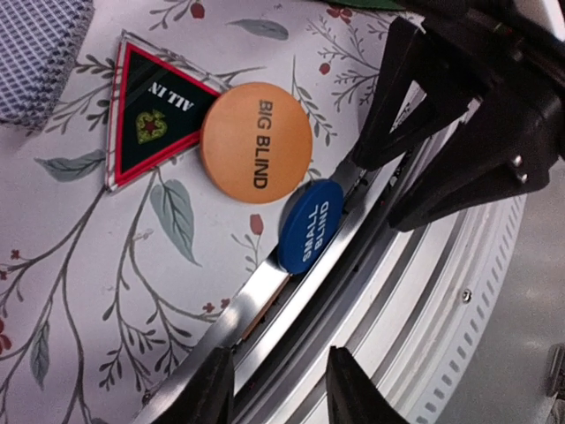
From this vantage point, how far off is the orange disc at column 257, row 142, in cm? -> Approximately 11.3 cm
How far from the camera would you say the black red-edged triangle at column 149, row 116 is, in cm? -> Approximately 10.3 cm
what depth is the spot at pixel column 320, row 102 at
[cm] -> Approximately 13.8 cm
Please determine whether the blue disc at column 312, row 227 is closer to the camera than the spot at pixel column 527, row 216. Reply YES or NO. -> YES
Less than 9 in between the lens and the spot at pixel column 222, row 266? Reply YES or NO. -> YES
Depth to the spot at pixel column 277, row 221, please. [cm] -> Approximately 12.5 cm
